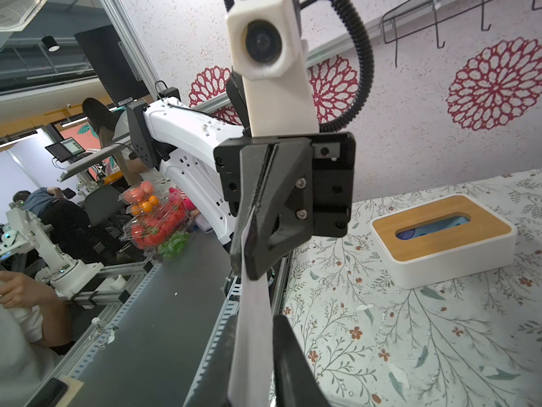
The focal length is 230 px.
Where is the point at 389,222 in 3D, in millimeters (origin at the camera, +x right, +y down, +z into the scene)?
(230, 34, 463)

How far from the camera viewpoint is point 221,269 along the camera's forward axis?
0.636 m

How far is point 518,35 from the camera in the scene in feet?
1.544

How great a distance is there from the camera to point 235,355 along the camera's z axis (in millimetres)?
68

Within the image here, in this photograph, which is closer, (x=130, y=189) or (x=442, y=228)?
(x=442, y=228)

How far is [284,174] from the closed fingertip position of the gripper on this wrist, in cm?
7.0

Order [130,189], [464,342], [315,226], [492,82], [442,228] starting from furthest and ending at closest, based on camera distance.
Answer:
1. [130,189]
2. [492,82]
3. [442,228]
4. [464,342]
5. [315,226]

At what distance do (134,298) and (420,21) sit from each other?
0.969 m

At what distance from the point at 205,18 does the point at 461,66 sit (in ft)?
1.968

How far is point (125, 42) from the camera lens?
611mm

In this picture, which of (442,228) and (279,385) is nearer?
(279,385)

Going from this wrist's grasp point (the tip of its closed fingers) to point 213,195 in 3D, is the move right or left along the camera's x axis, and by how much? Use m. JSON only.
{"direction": "left", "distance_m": 0.104}

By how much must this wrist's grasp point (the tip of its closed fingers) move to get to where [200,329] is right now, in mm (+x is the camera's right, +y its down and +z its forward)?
(-153, 210, 402)

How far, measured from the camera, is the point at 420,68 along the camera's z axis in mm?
528

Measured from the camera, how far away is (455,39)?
0.491 m

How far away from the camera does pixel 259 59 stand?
0.387 ft

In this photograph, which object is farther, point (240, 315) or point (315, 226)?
point (315, 226)

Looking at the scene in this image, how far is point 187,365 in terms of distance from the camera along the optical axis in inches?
17.32

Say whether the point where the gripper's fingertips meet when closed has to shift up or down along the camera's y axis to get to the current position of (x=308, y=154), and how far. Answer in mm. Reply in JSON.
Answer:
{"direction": "up", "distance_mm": 76}

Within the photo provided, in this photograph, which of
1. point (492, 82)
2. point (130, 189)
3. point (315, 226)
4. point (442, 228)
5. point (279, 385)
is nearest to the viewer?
point (279, 385)

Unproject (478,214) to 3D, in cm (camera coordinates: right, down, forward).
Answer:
(34.8, 1.7, 40.5)

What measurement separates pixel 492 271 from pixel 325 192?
0.405m

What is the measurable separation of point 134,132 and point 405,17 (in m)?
0.560

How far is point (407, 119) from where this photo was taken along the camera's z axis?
1.931 ft

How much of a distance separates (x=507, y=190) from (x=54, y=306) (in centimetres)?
137.1

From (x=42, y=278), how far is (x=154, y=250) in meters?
0.464

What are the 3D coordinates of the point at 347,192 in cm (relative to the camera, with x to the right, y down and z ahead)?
(5.0, -0.7, 15.3)
